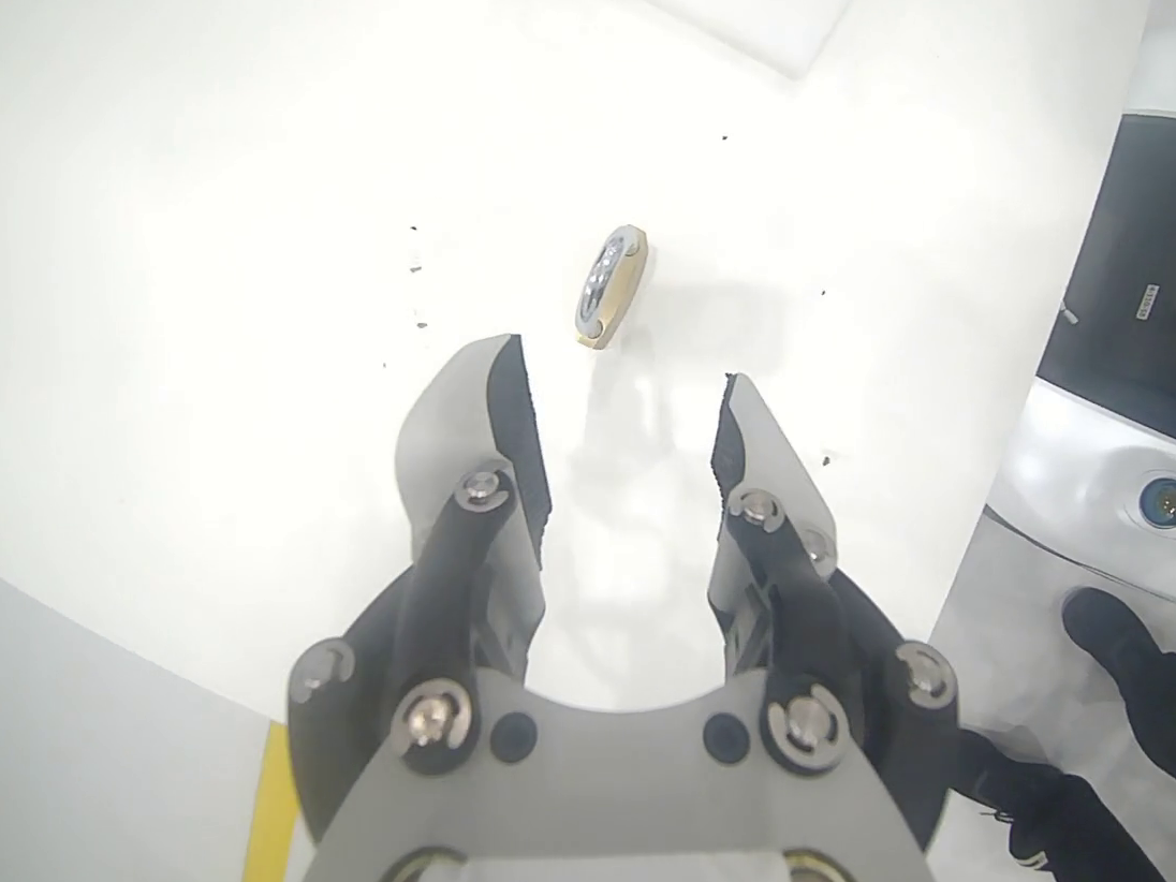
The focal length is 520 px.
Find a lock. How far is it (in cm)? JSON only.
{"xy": [608, 284], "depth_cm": 15.3}
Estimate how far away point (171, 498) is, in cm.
23.7
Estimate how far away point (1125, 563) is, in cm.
48.3
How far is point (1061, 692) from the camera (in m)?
0.831
